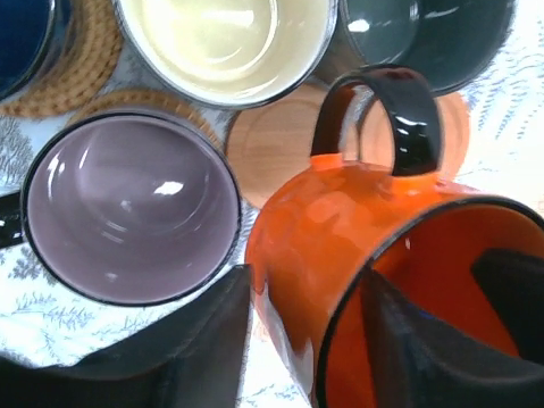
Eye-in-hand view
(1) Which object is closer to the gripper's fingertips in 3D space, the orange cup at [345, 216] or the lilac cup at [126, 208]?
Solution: The orange cup.
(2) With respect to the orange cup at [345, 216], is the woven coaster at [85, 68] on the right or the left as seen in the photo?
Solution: Left.
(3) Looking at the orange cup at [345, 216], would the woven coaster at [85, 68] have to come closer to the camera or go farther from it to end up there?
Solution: Closer.
